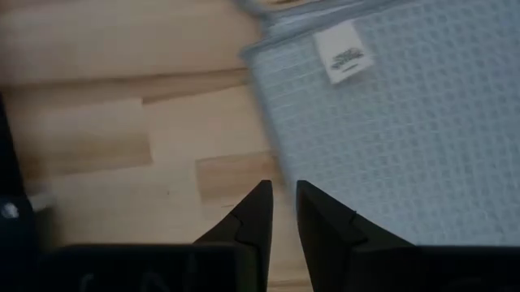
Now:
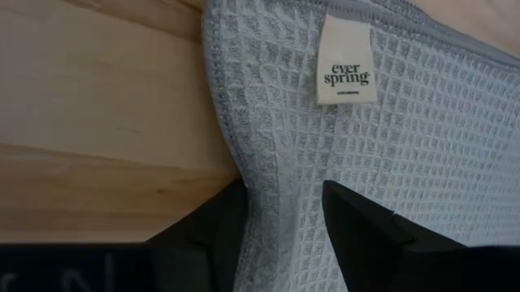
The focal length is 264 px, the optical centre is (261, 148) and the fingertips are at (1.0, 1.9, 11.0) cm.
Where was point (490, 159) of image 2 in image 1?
out of view
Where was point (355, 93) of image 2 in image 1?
[355, 66]
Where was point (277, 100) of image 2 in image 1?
[302, 96]
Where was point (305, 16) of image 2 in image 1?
[300, 43]
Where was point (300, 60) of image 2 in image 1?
[309, 66]
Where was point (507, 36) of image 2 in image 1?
out of view
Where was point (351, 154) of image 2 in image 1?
[382, 106]
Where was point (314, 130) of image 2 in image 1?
[342, 101]
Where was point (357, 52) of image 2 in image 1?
[347, 40]
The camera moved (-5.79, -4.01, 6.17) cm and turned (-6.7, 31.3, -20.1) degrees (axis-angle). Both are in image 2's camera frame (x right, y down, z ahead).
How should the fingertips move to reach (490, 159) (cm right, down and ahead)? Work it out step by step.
Same point in image 1: out of view, so can't triangulate
Depth ≈ 17.2 cm
Right of the camera ≈ 15.1 cm
Down from the camera ≈ 0.7 cm
Offset = (right, down, depth) - fingertips = (15.1, 0.7, 17.2) - (1.0, 1.9, 11.0) = (14.1, -1.2, 6.2) cm
Between the fingers? no
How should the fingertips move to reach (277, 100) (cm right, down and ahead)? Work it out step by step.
Same point in image 1: (302, 96)
Lens distortion: small
With the camera's turn undone = (302, 96) rotated by (6.7, -31.3, 20.1) degrees = (177, 52)
Shift in x = 177 - 277 = -100 px
Pixels from centre = 177 - 261 = -84 px
Depth = (focal length * move right - pixels from centre * move ahead) / shift = (264 * (-5.79) - (-84) * 6.17) / (-100) = (-1528.56 - (-518.28)) / (-100) = -1010.28 / (-100) = 10.1 cm
Right of the camera = (x - centre x) * depth / focal length = (277 - 261) * 10.1 / 264 = 0.6 cm
Down from the camera = (y - centre y) * depth / focal length = (100 - 148) * 10.1 / 264 = -1.8 cm
Offset = (right, down, depth) - fingertips = (0.6, -1.8, 10.1) - (1.0, 1.9, 11.0) = (-0.4, -3.7, -0.9) cm
Between the fingers? no
